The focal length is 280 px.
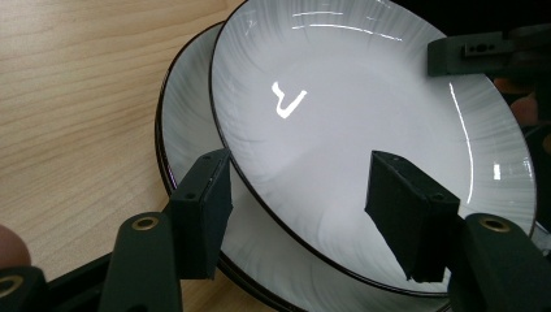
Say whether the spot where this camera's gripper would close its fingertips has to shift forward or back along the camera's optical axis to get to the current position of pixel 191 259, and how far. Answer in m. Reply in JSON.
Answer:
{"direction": "back", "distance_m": 0.042}

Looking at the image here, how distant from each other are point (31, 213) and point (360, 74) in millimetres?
197

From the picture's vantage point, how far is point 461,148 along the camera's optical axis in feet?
0.598

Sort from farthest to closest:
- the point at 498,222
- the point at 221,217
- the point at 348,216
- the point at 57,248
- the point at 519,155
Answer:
the point at 519,155
the point at 348,216
the point at 57,248
the point at 221,217
the point at 498,222

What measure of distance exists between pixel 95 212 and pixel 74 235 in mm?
12

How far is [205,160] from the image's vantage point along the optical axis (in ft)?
0.294

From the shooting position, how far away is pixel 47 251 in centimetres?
10.9

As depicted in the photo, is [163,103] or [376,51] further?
[376,51]

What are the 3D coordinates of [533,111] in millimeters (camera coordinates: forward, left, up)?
(180, -166, 29)

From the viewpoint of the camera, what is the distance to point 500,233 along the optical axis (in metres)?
0.061

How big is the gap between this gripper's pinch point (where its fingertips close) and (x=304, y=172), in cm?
4.1

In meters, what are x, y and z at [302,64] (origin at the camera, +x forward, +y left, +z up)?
(0.187, -0.018, 0.061)

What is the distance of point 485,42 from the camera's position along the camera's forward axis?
0.549 ft

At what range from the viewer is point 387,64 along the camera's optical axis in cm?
19.7

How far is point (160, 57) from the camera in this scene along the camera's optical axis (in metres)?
0.183

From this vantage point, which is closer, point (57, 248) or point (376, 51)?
point (57, 248)

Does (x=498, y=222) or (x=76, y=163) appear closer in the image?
(x=498, y=222)

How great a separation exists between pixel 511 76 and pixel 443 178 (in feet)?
0.297

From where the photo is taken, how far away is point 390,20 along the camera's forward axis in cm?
19.1

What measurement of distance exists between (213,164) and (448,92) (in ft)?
0.589

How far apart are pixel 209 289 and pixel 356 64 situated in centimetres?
16.9

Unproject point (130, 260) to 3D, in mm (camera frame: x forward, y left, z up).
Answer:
(57, 30, -21)

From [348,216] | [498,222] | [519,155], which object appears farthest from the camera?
[519,155]

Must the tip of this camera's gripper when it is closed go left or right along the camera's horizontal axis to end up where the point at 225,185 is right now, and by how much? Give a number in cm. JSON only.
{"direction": "left", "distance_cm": 2.5}

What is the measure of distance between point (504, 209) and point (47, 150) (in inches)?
9.49

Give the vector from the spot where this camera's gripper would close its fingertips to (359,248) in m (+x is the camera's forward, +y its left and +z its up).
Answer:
(0.006, -0.026, -0.032)

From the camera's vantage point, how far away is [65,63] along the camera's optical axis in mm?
155
